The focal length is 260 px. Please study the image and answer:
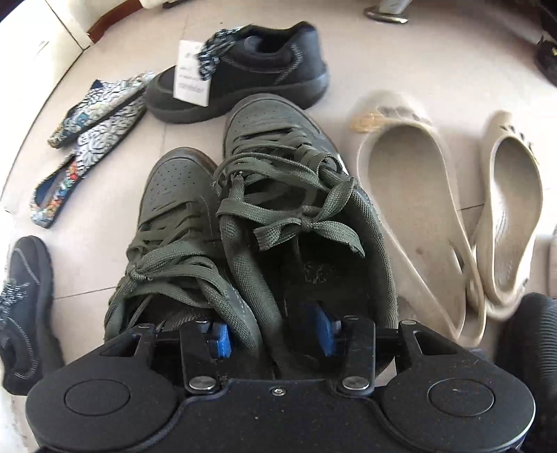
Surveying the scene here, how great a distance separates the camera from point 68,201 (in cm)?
32.7

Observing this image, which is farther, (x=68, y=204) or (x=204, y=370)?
(x=68, y=204)

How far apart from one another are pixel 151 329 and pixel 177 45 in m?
0.621

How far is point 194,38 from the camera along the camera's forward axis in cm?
42.4

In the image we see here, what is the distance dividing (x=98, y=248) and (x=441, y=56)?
63.9 cm

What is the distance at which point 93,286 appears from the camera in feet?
0.886

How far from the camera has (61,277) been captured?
0.285 m

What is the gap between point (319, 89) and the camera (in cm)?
28.2

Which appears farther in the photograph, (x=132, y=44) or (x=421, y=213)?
(x=132, y=44)

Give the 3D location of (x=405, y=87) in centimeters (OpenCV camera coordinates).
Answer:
(17.8, -22.7, 29.5)

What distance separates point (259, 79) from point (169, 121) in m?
0.144

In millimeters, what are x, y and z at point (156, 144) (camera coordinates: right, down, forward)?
(-180, -144, 324)

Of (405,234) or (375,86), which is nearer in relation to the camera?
(405,234)

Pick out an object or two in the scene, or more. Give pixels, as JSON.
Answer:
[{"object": "white tag", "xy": [193, 78]}]

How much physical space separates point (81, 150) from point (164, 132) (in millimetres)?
147

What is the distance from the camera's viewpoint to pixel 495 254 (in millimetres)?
212

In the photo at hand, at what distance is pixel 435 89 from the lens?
0.950 ft

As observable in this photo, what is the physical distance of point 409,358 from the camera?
6.5 cm
